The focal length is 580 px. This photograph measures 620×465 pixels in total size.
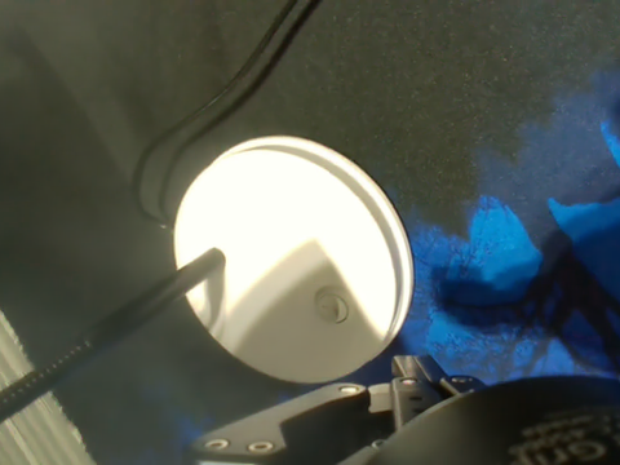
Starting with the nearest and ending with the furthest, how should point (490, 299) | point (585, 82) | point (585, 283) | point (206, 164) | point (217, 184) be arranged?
point (585, 82), point (585, 283), point (490, 299), point (217, 184), point (206, 164)

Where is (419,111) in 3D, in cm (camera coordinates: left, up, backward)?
(-5.2, 5.8, -28.0)

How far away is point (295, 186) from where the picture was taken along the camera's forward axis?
299mm

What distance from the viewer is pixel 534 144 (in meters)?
0.261

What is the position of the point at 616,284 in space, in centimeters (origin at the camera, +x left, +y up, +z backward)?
(-13.9, -2.4, -26.4)

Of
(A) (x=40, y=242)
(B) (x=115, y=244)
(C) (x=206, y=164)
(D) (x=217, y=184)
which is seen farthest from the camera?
(A) (x=40, y=242)

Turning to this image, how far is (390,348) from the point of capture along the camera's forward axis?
0.330 metres

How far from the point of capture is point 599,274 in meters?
0.266

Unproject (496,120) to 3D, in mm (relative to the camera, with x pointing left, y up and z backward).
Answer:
(-85, 51, -266)

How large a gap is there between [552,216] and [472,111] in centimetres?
6.0

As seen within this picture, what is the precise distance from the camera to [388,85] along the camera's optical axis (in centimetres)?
28.3

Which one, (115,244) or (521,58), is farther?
(115,244)

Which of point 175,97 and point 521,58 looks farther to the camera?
point 175,97

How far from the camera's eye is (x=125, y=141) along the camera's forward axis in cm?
36.8

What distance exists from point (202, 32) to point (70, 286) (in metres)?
0.224

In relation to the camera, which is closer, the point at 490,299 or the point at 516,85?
the point at 516,85

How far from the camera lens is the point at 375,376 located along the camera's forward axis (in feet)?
1.120

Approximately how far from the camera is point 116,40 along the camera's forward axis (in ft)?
1.135

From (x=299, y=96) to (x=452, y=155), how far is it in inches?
3.39

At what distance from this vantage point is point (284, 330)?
12.92 inches

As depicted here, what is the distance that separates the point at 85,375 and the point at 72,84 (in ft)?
0.754

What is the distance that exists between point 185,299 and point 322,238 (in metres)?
0.134
